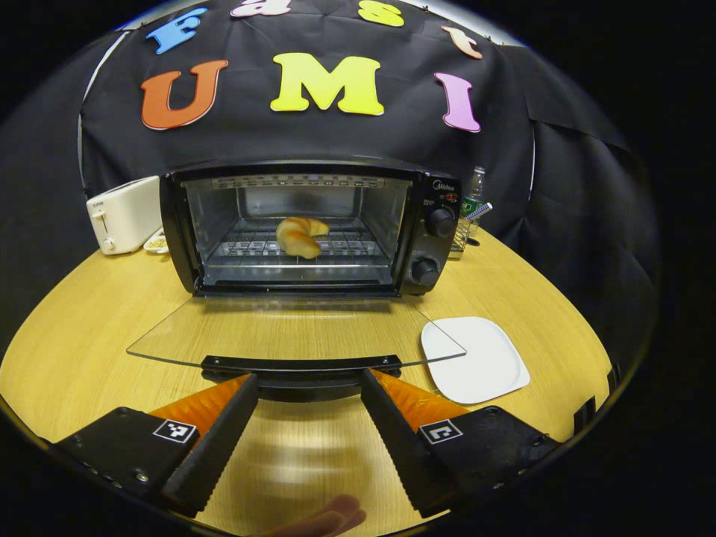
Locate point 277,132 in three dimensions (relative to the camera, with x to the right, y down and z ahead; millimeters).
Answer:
(-198, -425, 522)

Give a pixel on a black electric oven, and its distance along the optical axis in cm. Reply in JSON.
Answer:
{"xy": [430, 247], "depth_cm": 26.3}

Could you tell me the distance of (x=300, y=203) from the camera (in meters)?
0.418

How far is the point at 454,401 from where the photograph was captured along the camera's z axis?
176 mm

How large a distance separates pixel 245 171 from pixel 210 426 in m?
0.220

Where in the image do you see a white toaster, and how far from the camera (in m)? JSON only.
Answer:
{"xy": [126, 212], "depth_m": 0.288}

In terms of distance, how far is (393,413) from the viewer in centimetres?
9.1

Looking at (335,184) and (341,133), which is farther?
(341,133)

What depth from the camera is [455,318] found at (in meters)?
0.282

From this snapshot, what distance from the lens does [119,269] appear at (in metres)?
0.278

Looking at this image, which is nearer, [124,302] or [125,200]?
[124,302]

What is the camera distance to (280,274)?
0.922 feet

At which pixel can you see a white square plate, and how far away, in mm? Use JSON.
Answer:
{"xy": [473, 359], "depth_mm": 221}

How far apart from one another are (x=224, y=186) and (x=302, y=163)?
0.268 feet

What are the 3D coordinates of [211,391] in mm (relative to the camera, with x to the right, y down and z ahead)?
(-75, 76, 93)

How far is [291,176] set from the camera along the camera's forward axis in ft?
0.649

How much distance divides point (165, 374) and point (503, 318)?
1.390ft

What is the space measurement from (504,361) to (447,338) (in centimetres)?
8.2

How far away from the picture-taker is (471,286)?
0.359 m

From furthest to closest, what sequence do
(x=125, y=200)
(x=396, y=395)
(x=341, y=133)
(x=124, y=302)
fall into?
(x=341, y=133), (x=125, y=200), (x=124, y=302), (x=396, y=395)
